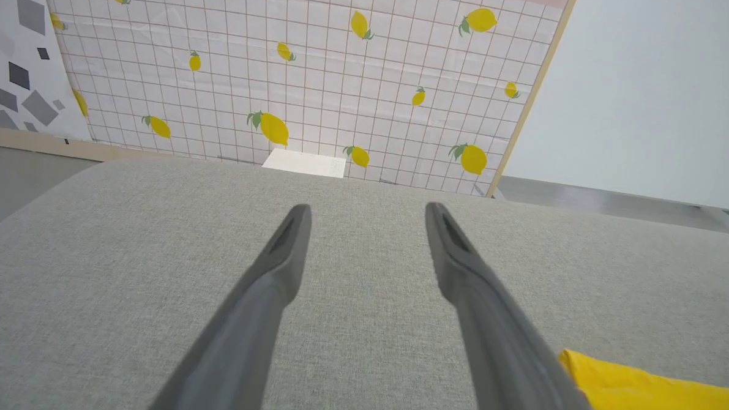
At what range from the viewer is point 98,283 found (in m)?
0.21

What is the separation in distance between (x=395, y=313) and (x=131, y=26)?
3.080 ft

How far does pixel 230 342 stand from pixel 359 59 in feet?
2.60

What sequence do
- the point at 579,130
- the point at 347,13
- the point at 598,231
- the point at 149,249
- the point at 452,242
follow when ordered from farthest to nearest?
the point at 579,130
the point at 347,13
the point at 598,231
the point at 149,249
the point at 452,242

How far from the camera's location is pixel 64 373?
0.16 metres

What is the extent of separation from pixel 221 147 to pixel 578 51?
112.4 centimetres

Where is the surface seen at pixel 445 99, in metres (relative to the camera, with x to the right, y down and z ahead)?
(0.219, -0.286, 0.800)

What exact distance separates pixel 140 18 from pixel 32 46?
342 millimetres

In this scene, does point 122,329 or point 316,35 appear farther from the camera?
point 316,35

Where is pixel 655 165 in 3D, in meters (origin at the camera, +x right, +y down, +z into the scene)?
(1.090, -0.147, 1.099)

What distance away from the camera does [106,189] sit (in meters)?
0.31

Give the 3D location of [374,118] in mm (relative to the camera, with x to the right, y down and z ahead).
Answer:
(29, -244, 834)

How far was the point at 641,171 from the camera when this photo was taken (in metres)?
1.11

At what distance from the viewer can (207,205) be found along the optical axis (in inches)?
11.86

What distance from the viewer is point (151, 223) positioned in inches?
10.58

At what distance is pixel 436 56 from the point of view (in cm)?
74.0

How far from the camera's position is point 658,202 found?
47.28 inches

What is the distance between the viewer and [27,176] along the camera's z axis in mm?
854

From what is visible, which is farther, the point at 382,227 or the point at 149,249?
the point at 382,227

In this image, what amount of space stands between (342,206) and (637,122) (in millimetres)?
1211

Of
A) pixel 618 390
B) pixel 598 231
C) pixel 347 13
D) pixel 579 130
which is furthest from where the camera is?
pixel 579 130

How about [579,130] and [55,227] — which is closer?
[55,227]

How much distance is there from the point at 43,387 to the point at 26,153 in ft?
4.25
